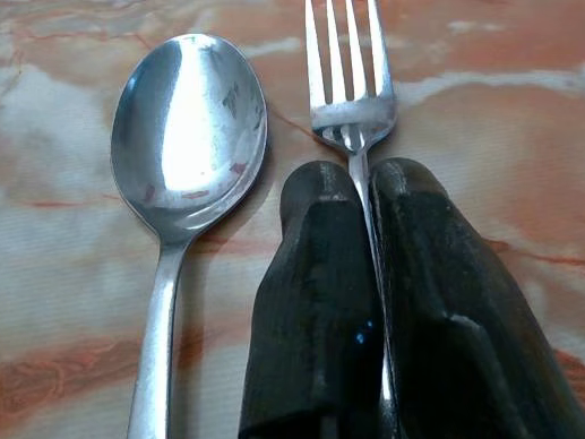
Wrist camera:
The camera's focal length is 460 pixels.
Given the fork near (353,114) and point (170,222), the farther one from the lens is the fork near (353,114).
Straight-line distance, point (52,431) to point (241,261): 2 in.
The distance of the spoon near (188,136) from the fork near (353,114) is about 2 in.
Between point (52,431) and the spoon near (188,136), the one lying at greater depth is the spoon near (188,136).
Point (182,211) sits 4 in from the camera.
